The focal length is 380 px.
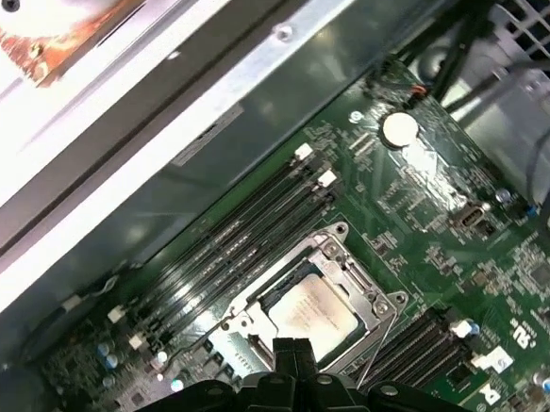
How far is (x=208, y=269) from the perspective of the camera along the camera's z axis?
23.3cm

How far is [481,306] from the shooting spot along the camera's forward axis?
0.744 ft

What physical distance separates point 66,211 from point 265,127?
10.8 centimetres

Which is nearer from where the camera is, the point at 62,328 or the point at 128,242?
the point at 128,242

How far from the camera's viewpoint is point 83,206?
8.6 centimetres

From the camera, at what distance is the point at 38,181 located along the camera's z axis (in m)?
0.085

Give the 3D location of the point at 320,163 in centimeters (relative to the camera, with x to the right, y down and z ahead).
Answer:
(2.6, -2.4, 21.5)

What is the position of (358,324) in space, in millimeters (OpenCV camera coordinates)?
(50, 71, 224)

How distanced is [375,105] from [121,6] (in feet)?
0.609

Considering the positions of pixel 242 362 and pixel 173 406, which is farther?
pixel 242 362

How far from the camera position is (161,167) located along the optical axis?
0.279 feet

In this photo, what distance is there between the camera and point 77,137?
0.084 m

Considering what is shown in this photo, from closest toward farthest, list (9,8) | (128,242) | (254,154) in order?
(128,242) → (254,154) → (9,8)

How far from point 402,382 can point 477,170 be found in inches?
5.37

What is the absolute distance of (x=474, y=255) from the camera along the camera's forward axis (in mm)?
227

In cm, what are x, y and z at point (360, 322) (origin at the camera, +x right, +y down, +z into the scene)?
(5.1, 7.0, 22.4)

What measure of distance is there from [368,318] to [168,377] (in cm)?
13.1

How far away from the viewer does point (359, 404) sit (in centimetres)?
10.2

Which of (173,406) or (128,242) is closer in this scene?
(173,406)

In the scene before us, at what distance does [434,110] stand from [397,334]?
13.9 centimetres

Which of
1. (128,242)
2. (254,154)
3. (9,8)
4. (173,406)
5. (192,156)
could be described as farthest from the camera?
(9,8)

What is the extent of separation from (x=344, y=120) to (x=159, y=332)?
17.5 cm

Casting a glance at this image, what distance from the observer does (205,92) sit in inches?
3.30
